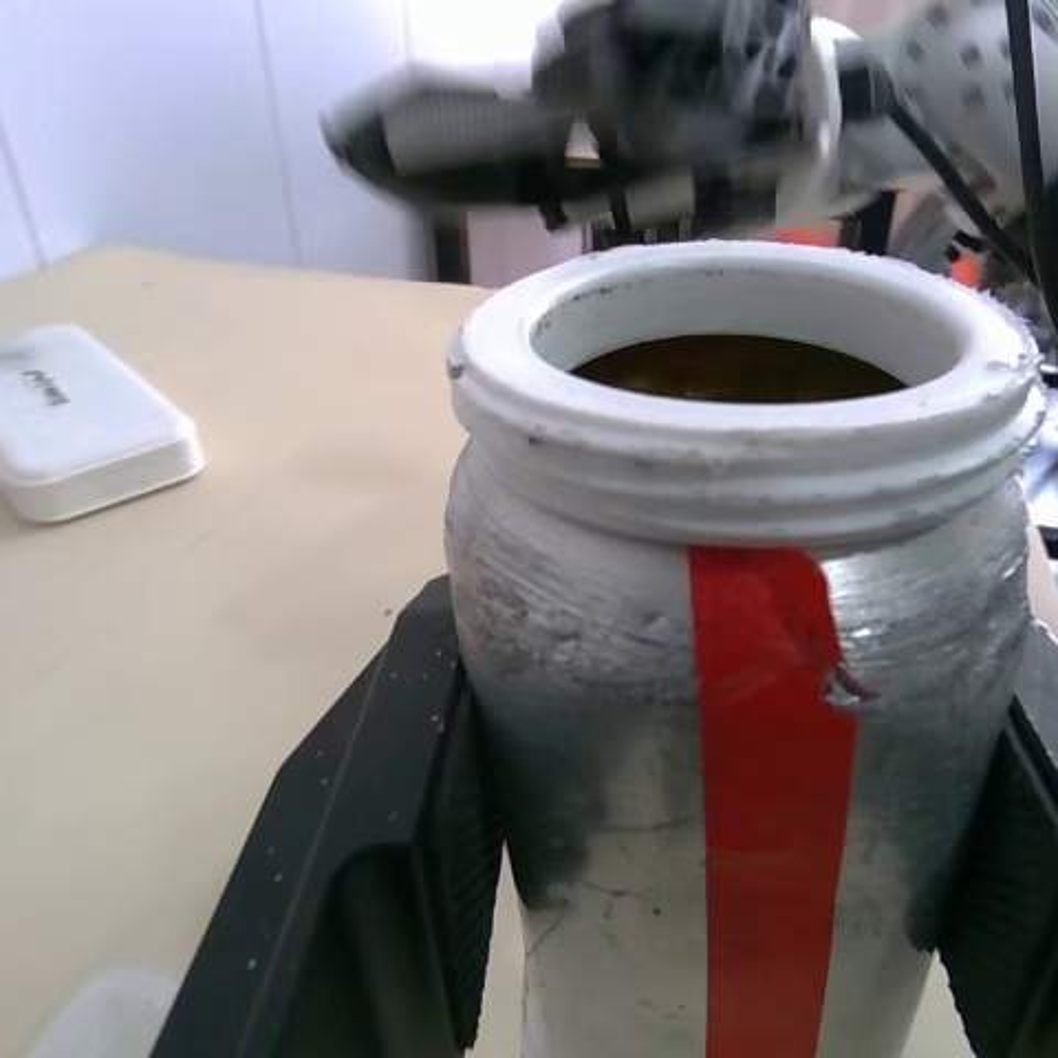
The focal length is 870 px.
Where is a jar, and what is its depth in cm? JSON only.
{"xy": [746, 618], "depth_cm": 5.5}
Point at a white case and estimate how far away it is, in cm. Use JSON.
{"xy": [69, 430], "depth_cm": 40.8}
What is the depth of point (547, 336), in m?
0.069
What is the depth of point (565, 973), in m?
0.077
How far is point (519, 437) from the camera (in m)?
0.057
